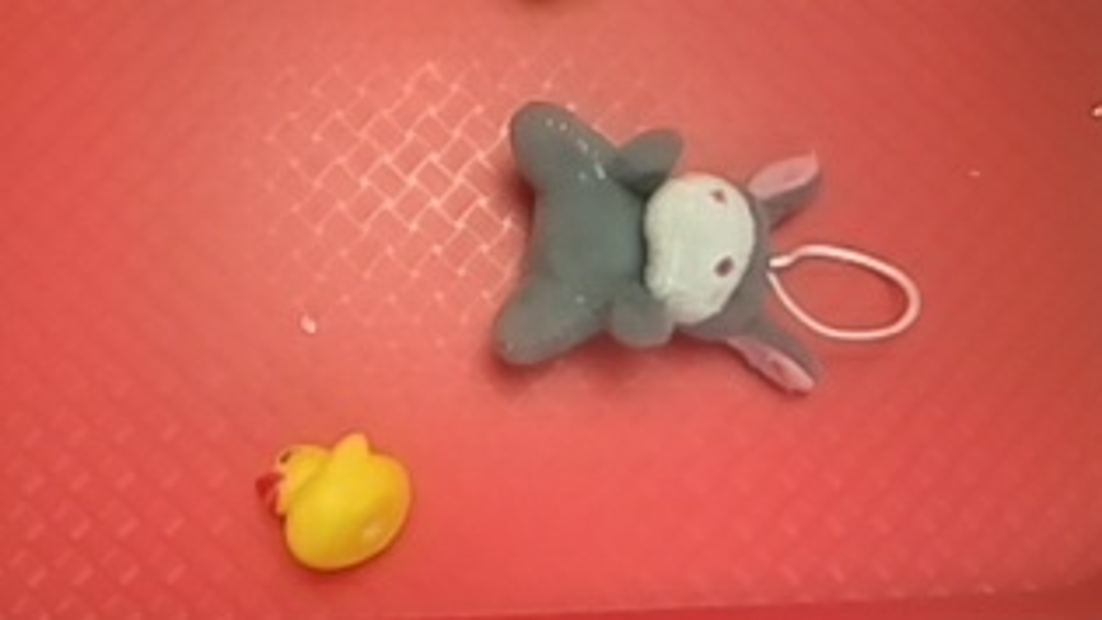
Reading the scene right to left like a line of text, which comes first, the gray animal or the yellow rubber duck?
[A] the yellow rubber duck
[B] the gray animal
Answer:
[B] the gray animal
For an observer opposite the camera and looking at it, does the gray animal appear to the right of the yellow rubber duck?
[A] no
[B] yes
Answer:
[A] no
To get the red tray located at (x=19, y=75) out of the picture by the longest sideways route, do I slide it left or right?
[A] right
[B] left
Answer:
[A] right
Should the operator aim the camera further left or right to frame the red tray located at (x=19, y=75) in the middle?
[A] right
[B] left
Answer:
[B] left
